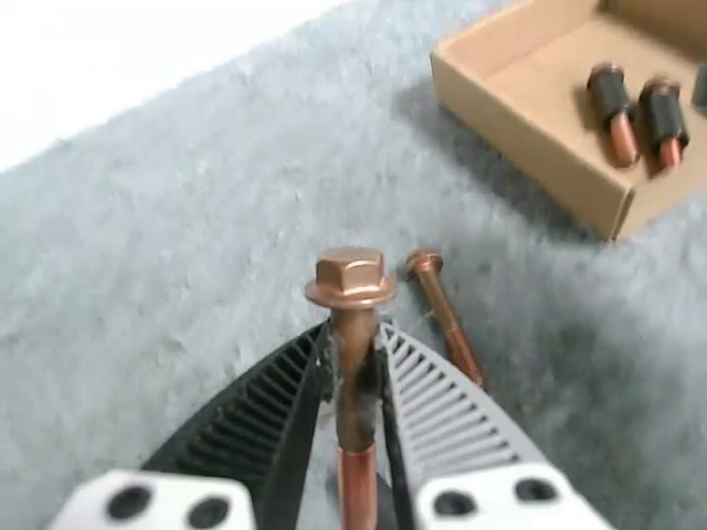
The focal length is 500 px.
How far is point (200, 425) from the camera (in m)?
0.090
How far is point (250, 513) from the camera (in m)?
0.068
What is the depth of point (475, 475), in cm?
7.2
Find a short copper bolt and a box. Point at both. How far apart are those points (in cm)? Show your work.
Short copper bolt: pixel (425, 264), depth ≈ 27.2 cm
Box: pixel (512, 76), depth ≈ 36.2 cm
Difference in the image plane ≈ 15.6 cm
Depth difference = 36.2 - 27.2 = 9.0 cm
Straight-line distance = √(difference in the image plane² + depth difference²) = √(15.6² + 9.0²) = 18.0 cm
